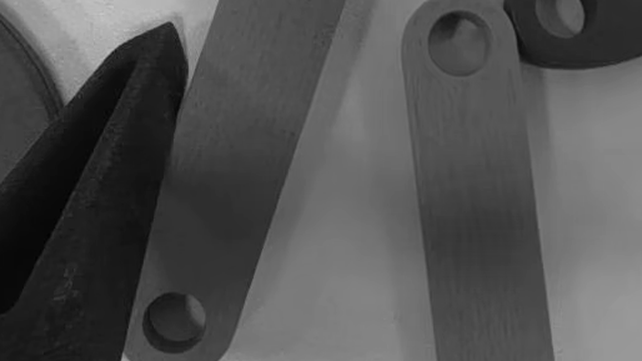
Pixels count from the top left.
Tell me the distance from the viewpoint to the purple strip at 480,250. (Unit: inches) 4.9 inches
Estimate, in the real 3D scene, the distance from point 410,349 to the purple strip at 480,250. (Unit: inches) 0.8 inches
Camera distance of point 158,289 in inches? 4.9 inches
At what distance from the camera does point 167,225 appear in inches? 4.9 inches
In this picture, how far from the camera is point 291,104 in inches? 4.8 inches
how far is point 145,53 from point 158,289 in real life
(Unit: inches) 1.4 inches
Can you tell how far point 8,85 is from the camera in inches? 4.8 inches
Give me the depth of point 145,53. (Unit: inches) 4.5 inches
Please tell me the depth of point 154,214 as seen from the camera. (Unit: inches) 4.4 inches
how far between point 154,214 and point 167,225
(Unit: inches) 0.4 inches
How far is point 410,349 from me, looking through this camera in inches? 5.2 inches
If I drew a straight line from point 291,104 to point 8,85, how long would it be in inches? 1.6 inches
